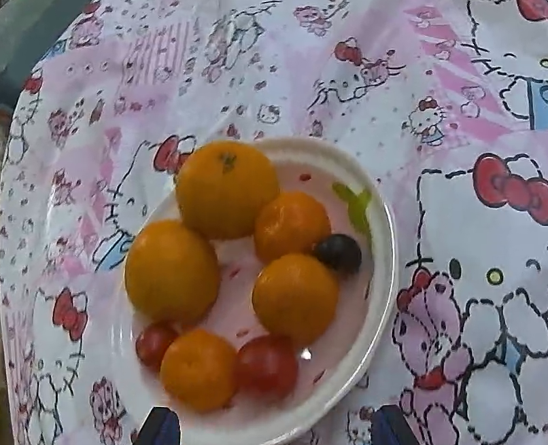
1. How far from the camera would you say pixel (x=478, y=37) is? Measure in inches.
about 9.5in
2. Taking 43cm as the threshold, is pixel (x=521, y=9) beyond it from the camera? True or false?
false
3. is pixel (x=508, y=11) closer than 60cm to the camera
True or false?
true
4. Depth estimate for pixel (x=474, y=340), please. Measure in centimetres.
about 15.6cm
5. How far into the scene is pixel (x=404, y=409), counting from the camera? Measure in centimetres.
about 16.4cm
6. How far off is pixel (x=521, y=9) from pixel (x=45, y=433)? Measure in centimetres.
about 46.9cm
